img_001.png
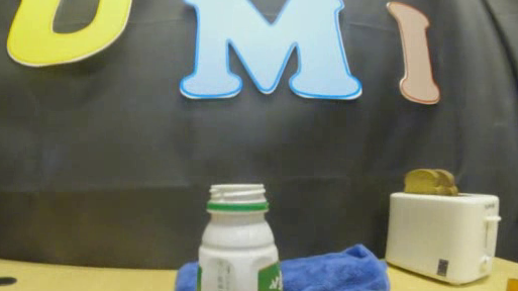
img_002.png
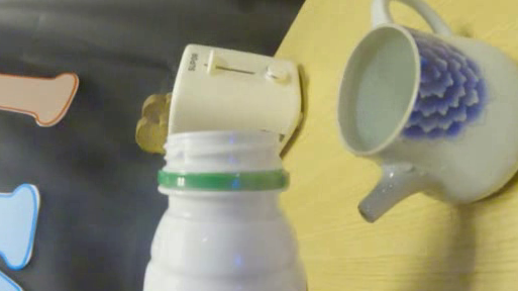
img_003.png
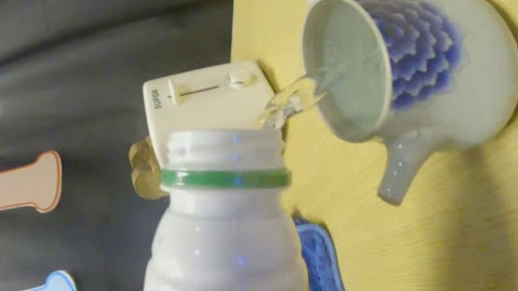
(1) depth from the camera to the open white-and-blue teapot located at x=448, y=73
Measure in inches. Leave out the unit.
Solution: 4.0
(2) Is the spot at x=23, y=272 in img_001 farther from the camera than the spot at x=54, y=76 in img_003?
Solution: no
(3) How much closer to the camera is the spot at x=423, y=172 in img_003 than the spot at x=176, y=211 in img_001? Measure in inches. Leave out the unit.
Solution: 14.2
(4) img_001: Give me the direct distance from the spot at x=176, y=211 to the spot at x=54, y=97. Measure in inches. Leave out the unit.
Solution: 15.0
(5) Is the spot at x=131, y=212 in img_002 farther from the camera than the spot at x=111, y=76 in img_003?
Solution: no
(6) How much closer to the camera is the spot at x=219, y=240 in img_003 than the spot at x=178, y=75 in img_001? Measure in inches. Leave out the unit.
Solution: 20.7
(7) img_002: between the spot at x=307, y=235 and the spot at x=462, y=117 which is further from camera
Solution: spot at x=307, y=235
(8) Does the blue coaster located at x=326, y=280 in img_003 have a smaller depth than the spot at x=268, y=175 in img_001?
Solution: yes
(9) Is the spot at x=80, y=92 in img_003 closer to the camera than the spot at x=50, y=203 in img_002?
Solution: no
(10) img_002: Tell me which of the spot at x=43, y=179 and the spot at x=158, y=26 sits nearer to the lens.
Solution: spot at x=43, y=179
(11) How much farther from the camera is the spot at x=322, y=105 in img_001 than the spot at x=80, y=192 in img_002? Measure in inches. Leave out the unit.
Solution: 6.8
